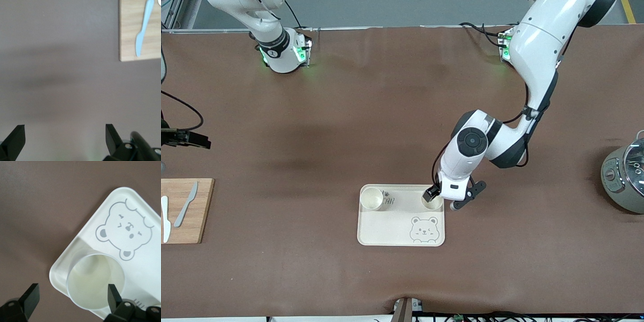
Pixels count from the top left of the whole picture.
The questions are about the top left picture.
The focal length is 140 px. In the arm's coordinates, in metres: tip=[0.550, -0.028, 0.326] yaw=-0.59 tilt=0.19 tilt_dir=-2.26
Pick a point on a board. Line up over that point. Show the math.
Board: at (151, 27)
Where the gripper would land: (71, 65)
Offset right in the image ≈ 0.254 m
Offset up in the image ≈ 0.124 m
Image right, in the arm's axes = (cos(yaw), sin(yaw)) = (cos(-0.59), sin(-0.59)) = (0.831, -0.556)
Image up, in the arm's axes = (-sin(yaw), cos(yaw)) = (0.556, 0.831)
Move = offset right * image right + offset up * image up = 0.254 * (0.831, -0.556) + 0.124 * (0.556, 0.831) = (0.280, -0.038) m
New position = tip + move = (0.550, -0.028) + (0.280, -0.038) = (0.830, -0.066) m
Length of the move = sqrt(0.280^2 + (-0.038)^2) = 0.283 m
Lined up before the move (within 0.02 m)? 0.283 >= 0.02, so no
